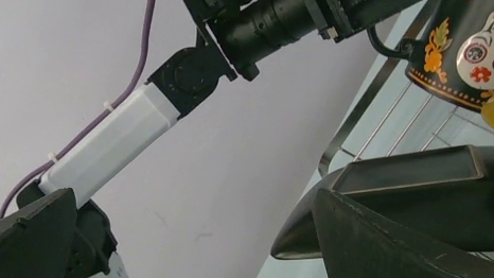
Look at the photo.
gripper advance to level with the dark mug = 174 mm
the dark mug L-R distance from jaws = Right by 211 mm
